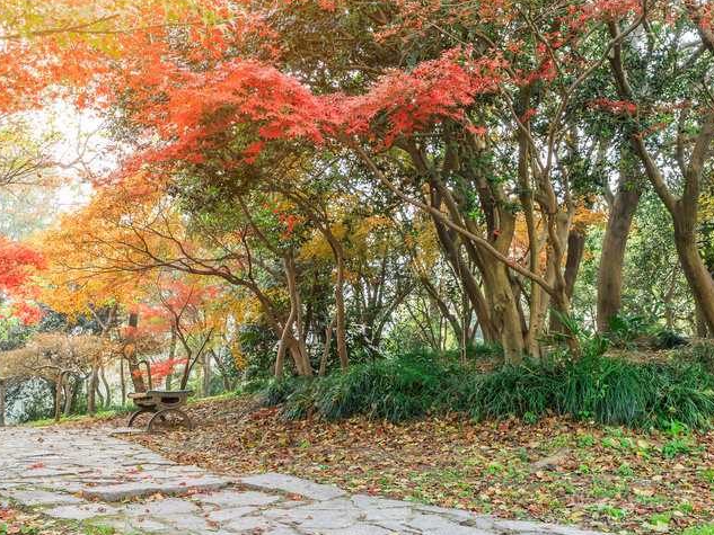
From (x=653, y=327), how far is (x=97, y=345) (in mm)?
11140

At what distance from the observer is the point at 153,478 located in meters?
5.07

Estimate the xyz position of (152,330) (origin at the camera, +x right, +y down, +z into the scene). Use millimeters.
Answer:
(-5046, 1551, 15797)

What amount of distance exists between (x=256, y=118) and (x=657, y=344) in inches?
259

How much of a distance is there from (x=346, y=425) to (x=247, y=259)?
3.82 m

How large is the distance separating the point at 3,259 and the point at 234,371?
728cm

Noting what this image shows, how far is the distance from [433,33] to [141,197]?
4742 millimetres

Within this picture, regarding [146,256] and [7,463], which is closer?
[7,463]

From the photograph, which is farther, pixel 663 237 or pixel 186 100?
pixel 663 237

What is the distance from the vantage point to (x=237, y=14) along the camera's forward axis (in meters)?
4.99

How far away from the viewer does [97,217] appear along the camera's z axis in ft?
32.0

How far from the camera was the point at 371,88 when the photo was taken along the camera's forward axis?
20.1 feet

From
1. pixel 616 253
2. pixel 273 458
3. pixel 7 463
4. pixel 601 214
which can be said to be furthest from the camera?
pixel 601 214

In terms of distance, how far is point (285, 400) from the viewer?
29.3 ft

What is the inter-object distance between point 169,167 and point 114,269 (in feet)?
9.22

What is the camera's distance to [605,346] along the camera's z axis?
22.2ft

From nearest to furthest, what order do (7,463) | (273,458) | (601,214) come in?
(7,463), (273,458), (601,214)

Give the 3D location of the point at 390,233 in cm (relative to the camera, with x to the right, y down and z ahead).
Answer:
(55, -58, 1098)

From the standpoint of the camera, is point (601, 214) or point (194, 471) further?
point (601, 214)

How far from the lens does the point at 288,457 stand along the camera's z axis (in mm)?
6651

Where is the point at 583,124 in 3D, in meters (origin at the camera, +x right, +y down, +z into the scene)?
(2.74, -1.75, 8.04)

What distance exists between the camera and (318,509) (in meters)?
4.33

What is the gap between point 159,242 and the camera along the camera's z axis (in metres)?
11.3
